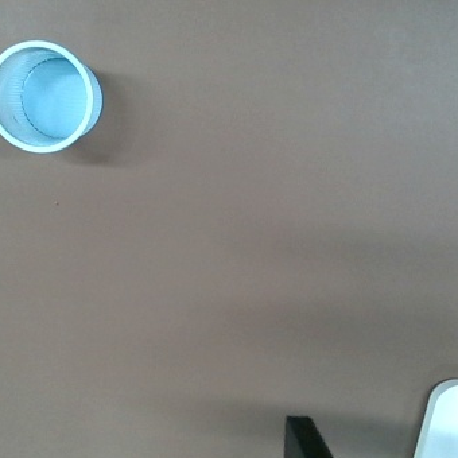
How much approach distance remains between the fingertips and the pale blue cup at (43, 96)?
37.5 cm
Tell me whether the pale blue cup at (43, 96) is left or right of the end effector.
left
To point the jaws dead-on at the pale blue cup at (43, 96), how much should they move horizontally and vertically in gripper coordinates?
left 11.3 cm, then up 16.0 cm
